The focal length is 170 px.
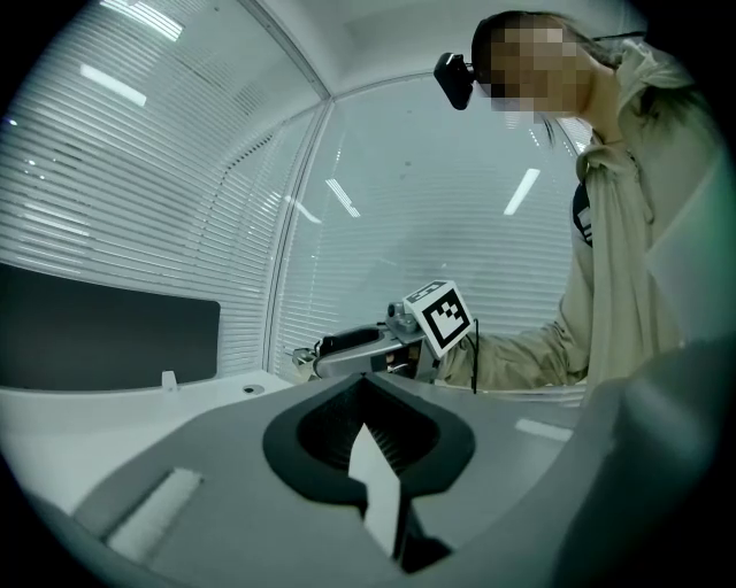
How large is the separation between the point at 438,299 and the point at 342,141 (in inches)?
36.30

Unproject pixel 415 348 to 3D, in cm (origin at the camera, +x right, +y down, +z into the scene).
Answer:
(5.4, 6.2, 18.4)

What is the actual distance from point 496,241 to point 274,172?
849 mm

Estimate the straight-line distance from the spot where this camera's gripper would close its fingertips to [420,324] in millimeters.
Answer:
88

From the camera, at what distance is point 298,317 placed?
2.017 ft

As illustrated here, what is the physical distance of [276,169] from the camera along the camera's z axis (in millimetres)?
595

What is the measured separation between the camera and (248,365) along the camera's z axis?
1.791ft

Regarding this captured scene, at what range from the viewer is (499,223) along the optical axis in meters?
0.408

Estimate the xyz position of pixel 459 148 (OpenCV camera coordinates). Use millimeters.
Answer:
(331, -520, 474)

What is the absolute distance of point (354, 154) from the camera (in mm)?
638

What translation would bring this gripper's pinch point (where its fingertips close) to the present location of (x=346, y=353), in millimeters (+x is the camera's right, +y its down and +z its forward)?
(-31, 13, 74)

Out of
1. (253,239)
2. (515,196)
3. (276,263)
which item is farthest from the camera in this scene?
(276,263)

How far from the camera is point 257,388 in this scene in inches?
16.99

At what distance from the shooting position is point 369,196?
574mm

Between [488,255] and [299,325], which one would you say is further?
[299,325]

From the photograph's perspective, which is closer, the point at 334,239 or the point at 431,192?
the point at 431,192

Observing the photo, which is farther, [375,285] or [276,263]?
[276,263]

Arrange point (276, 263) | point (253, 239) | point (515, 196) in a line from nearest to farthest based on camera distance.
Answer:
point (515, 196), point (253, 239), point (276, 263)

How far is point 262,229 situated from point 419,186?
0.594 m

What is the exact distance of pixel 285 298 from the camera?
2.138 feet

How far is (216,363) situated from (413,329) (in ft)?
1.886

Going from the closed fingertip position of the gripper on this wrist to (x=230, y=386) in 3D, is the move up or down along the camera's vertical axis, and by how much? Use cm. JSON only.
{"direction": "down", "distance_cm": 23.4}

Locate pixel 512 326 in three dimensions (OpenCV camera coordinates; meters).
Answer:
(0.373, 0.088, 0.367)

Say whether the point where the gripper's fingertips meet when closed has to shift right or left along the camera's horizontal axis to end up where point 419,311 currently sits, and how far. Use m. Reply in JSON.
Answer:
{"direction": "right", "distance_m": 0.047}

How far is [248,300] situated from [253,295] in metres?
0.026

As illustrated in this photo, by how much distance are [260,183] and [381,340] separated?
0.730 m

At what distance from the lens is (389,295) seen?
1.645 ft
